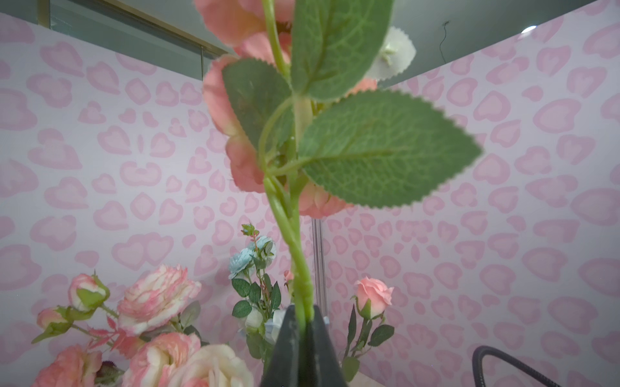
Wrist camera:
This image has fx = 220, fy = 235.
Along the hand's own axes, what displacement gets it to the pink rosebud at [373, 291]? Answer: Right 11.2 centimeters, down 19.8 centimeters, forward 17.9 centimeters.
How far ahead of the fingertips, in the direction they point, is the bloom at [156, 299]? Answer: About 7.8 centimeters.
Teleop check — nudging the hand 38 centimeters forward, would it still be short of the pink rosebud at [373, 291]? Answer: No.
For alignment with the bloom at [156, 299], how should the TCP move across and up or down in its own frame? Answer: Left 13.9 centimeters, down 8.8 centimeters.
